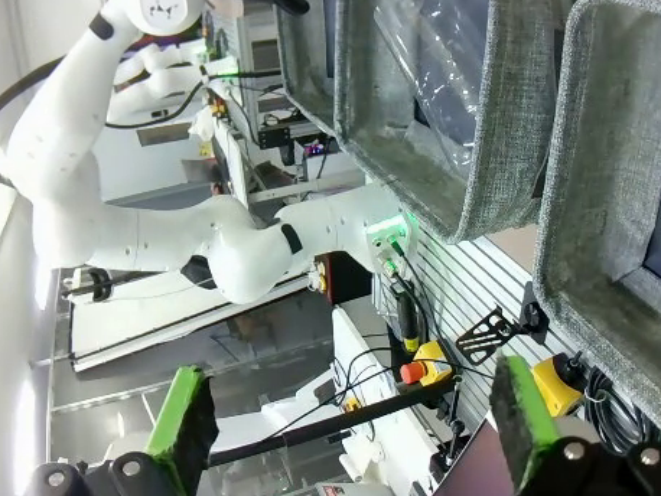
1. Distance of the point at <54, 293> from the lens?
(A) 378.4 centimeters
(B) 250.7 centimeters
(A) 378.4 centimeters
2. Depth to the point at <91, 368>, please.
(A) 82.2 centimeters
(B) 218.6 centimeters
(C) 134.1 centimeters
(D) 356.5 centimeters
(D) 356.5 centimeters
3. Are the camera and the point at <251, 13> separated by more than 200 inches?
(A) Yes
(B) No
(B) No
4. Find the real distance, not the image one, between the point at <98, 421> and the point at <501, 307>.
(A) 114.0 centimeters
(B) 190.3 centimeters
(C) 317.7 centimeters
(C) 317.7 centimeters
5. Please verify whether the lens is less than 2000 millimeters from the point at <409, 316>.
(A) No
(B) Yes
(B) Yes
